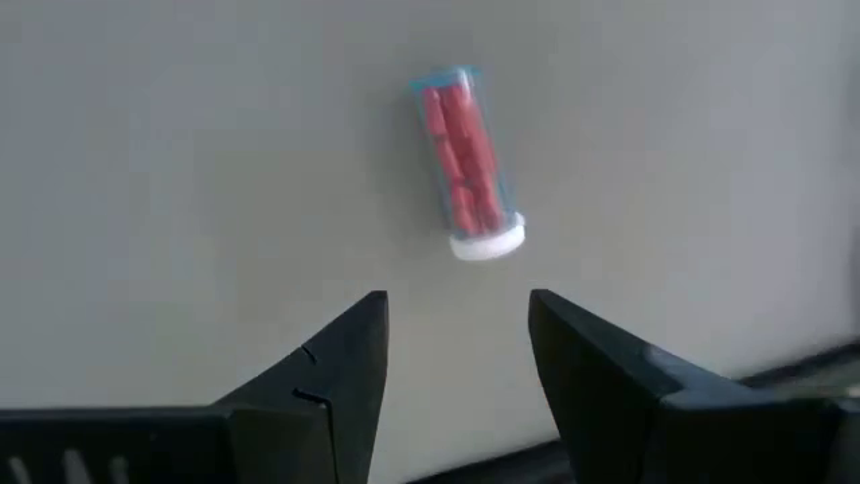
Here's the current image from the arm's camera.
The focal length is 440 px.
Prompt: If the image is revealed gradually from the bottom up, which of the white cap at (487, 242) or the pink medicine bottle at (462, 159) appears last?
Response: the pink medicine bottle

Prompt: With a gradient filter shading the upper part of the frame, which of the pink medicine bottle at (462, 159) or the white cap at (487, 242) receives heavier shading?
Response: the pink medicine bottle

